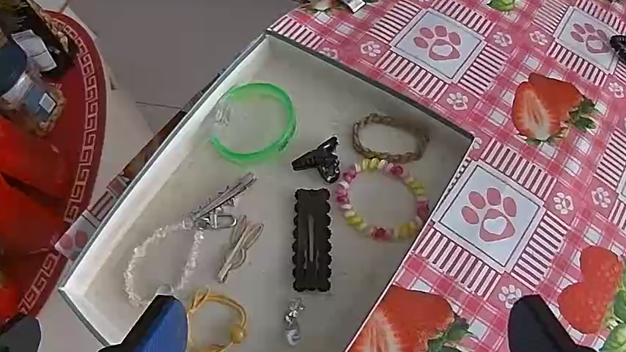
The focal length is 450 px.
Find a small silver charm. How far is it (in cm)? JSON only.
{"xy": [294, 303], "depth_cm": 32.3}
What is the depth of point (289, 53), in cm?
39.4
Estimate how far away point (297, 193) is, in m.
0.351
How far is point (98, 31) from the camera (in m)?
1.142
